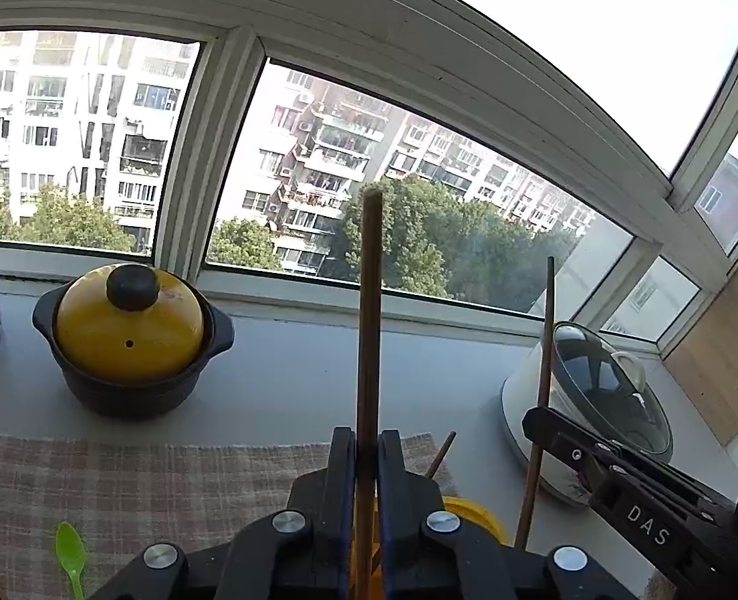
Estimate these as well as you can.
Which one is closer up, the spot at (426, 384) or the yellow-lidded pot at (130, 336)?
Going with the yellow-lidded pot at (130, 336).
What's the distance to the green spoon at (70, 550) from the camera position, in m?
Close to 0.201 metres.
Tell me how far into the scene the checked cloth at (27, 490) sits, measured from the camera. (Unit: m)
It's 0.226 metres away.
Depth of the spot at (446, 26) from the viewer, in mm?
The spot at (446, 26) sits about 394 millimetres away.
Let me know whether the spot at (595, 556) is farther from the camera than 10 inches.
yes
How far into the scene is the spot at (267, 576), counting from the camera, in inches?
I'd say 2.3 inches.
